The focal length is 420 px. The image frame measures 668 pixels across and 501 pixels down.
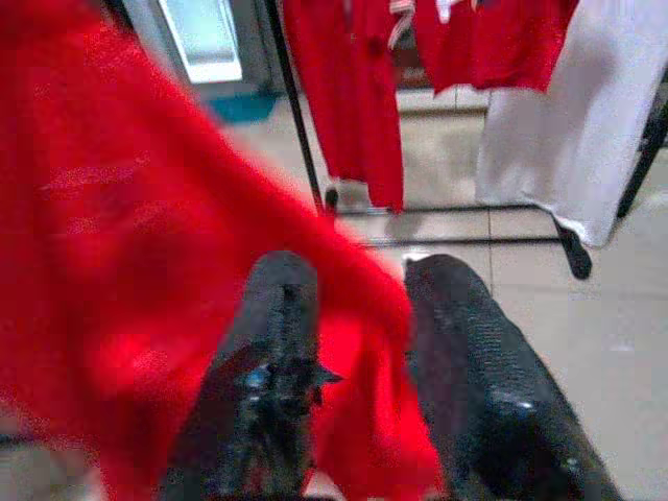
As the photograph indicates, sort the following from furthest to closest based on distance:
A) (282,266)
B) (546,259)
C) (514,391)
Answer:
1. (546,259)
2. (282,266)
3. (514,391)

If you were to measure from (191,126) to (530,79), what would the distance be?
84.7 cm

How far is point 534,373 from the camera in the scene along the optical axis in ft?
0.198

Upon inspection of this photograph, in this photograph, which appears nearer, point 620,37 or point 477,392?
point 477,392

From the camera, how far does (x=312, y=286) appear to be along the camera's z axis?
0.086 m

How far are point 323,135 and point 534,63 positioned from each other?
1.622 feet

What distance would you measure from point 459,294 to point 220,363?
43mm

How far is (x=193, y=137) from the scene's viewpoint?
0.156m

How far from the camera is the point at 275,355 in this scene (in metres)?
0.064

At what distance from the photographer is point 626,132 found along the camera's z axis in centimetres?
86.8

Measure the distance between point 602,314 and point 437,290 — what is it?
1032 mm

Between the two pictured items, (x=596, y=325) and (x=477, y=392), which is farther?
(x=596, y=325)

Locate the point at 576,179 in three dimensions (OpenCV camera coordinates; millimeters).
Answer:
(618, -169, 1034)

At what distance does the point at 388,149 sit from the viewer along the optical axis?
94.4 cm

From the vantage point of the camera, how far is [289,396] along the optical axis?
0.207 feet

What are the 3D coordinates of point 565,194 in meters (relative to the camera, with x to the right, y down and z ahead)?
(0.623, -0.137, 1.095)

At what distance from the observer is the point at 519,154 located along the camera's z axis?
1101mm

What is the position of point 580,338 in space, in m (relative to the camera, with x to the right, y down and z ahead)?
(0.541, 0.199, 0.891)

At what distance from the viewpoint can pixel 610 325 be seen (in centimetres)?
89.8

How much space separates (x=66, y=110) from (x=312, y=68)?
880 millimetres

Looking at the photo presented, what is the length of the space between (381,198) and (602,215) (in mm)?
547

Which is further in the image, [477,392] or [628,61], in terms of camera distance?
[628,61]

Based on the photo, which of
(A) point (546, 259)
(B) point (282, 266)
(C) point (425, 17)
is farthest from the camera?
(A) point (546, 259)
